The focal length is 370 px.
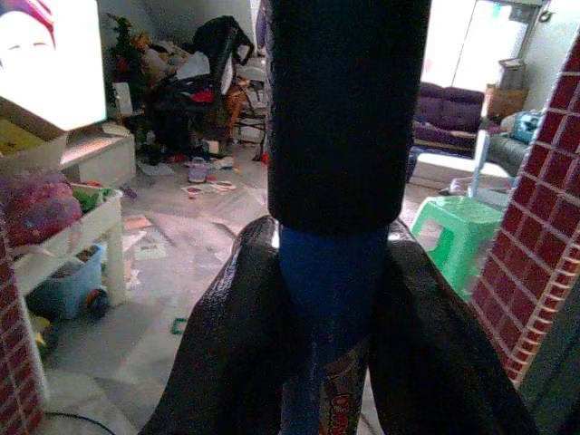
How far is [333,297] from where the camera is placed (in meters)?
0.07

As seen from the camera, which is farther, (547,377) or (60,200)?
(60,200)

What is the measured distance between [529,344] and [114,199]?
1.09 meters

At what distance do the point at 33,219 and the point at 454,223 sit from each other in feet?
4.22

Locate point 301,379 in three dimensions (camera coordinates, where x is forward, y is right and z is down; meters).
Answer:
(0.078, 0.002, 0.035)

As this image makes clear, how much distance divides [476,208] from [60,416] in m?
1.47

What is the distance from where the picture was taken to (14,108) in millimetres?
1078

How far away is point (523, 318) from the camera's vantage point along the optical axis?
574 millimetres

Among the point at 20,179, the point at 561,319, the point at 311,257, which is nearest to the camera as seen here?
the point at 311,257

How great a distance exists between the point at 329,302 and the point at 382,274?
12 mm

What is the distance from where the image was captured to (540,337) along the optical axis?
533 millimetres

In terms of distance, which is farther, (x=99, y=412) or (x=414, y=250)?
(x=99, y=412)

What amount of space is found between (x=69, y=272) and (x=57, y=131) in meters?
0.43

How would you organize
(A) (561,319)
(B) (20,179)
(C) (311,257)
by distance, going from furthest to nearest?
(B) (20,179) > (A) (561,319) > (C) (311,257)

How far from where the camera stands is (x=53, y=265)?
0.90 m

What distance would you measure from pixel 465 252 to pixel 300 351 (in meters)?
1.37

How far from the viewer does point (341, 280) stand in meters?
0.06

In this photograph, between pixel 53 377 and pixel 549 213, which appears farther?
pixel 53 377

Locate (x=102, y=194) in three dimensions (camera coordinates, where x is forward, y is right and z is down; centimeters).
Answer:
(110.3, -56.3, -5.6)

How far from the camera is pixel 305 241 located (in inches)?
2.44

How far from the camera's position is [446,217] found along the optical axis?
4.505 feet

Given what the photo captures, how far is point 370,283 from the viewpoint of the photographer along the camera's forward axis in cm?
6.7

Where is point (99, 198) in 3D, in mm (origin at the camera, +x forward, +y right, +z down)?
(1073, -558, -44)
